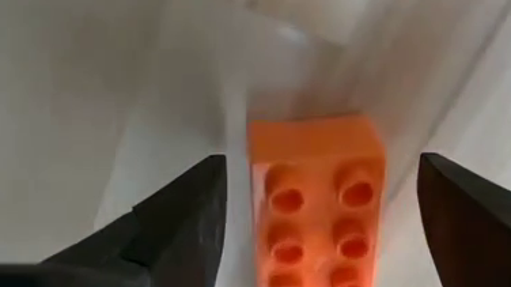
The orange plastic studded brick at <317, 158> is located 0.8 cm from the end effector's fingertips.
